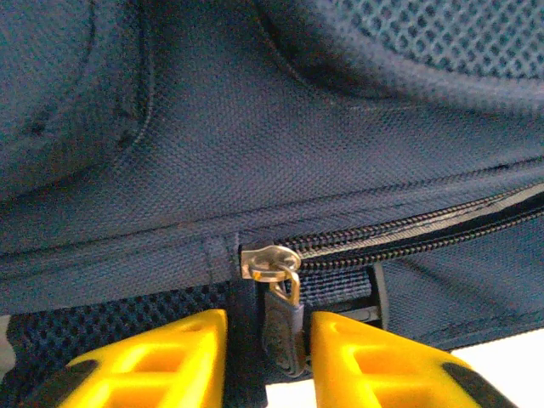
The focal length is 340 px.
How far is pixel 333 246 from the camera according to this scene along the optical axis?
0.269 feet

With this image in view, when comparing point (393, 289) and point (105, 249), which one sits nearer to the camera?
point (105, 249)

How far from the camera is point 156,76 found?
0.07 meters

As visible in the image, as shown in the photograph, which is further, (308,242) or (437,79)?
(308,242)

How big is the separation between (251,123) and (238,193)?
0.050 ft

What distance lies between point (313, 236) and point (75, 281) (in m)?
0.06

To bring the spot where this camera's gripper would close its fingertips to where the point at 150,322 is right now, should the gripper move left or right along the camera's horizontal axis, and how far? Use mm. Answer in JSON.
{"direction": "left", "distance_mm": 32}

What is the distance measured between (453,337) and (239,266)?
7.1 centimetres

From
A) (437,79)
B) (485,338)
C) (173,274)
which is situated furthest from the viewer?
(485,338)

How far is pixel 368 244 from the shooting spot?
8.5cm

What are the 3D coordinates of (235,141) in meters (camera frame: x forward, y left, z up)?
(0.072, 0.007, 0.014)

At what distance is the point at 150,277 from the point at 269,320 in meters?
0.03

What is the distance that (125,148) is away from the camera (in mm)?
70

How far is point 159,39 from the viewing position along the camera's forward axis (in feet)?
0.22

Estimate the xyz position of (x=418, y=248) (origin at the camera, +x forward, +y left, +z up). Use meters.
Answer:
(0.089, -0.041, -0.011)

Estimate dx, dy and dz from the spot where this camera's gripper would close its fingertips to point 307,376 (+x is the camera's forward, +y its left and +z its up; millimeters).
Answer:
(4, -11, -15)

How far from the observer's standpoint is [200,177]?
0.07 meters

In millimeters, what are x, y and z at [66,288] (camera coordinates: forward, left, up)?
(77, 46, -19)

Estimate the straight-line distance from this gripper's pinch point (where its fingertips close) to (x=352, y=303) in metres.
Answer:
0.02

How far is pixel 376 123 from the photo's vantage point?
7.6 cm

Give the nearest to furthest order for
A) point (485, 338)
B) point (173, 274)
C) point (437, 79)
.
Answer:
1. point (437, 79)
2. point (173, 274)
3. point (485, 338)

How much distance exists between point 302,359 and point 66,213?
0.220 ft

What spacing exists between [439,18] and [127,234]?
72 mm

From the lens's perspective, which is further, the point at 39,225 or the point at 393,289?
the point at 393,289

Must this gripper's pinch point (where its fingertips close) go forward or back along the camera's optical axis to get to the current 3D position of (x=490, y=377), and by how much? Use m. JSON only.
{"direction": "forward", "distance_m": 0.037}

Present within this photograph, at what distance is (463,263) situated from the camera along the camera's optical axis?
9.5 cm

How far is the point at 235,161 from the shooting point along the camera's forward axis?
0.07 meters
